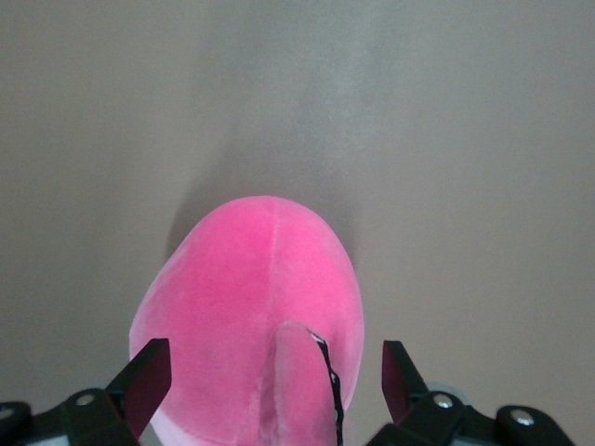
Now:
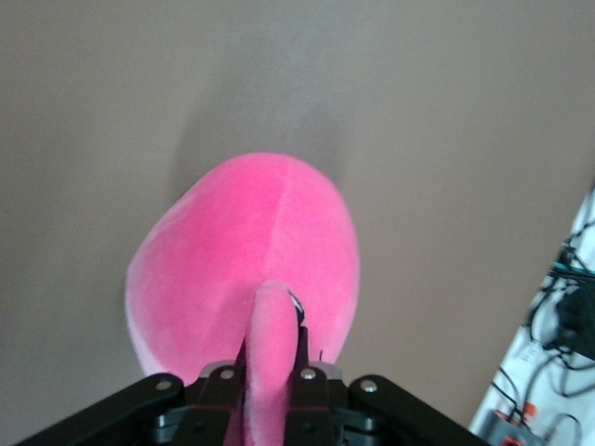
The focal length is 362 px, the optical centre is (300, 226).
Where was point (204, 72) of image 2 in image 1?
[237, 113]
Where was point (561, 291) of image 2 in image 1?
out of view
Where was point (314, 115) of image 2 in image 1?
[367, 148]
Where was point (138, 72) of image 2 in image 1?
[166, 122]
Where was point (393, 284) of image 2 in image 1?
[478, 339]
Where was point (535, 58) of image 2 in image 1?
out of view
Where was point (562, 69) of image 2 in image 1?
out of view
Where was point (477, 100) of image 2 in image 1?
[568, 107]
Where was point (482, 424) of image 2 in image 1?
out of view
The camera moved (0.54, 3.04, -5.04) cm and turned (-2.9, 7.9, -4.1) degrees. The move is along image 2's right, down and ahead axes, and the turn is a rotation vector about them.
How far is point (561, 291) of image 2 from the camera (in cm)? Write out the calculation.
Same point in image 1: out of view, so can't triangulate
Estimated depth ≈ 45.5 cm
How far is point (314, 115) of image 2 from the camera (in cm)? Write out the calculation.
Same point in image 1: (367, 148)
Lens distortion: small
Without the rotation = (367, 148) rotated by (2.9, -7.9, 4.1) degrees = (323, 133)
Disparity in y = 133 − 115 = 18 px
Pixels from centre = 133 − 226 = -93 px
Depth = (focal length × move down − pixels from centre × move ahead) ÷ disparity = (362 × 3.04 − (-93) × (-5.04)) ÷ 18 = (1100.48 − 468.72) ÷ 18 = 631.76 ÷ 18 = 35.1 cm
